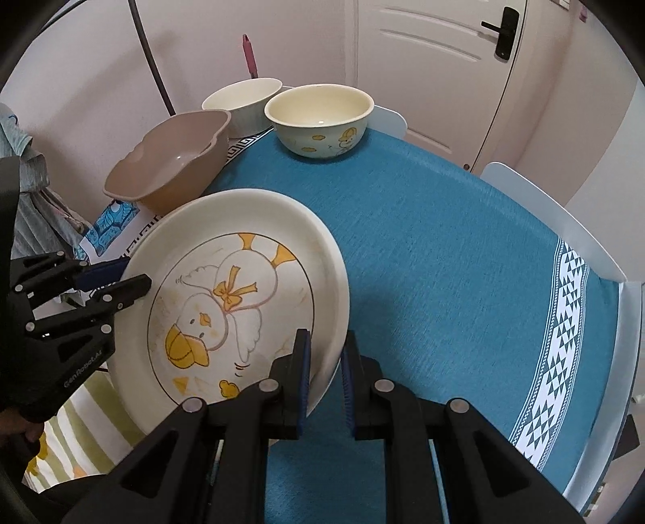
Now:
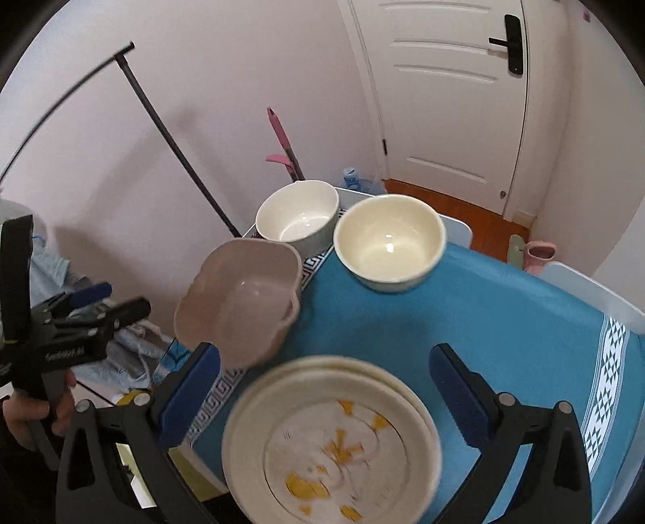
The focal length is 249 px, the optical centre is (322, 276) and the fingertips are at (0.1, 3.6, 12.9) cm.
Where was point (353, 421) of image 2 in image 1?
[251, 255]
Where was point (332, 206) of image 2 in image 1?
[274, 91]
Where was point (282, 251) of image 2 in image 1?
[217, 116]
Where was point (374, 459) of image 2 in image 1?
[268, 302]
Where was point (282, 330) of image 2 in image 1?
[194, 162]
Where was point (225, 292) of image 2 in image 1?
[159, 167]
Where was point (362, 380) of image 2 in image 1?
[264, 202]
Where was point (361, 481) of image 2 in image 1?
[249, 337]
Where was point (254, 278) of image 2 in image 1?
[188, 152]
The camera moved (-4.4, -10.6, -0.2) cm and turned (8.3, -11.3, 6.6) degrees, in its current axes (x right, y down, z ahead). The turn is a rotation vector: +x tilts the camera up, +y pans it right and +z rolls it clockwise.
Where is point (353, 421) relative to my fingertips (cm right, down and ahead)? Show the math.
In image 1: (251, 255)
Lens distortion: too large to triangulate
Estimated depth ≈ 18.4 cm
Right of the camera ≈ 2.6 cm
Down from the camera ≈ 12.3 cm
Offset = (right, down, depth) - fingertips = (2.6, 12.3, 18.4) - (0.1, 3.6, 12.9) = (2.5, 8.7, 5.5) cm
Between the fingers? no
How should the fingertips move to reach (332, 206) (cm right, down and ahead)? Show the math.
In image 1: (274, 91)
Lens distortion: too large to triangulate
Estimated depth ≈ 32.2 cm
Right of the camera ≈ 1.3 cm
Down from the camera ≈ -9.4 cm
Offset = (right, down, depth) - fingertips = (1.3, -9.4, 32.2) - (0.1, 3.6, 12.9) = (1.2, -13.0, 19.3) cm
Between the fingers? no
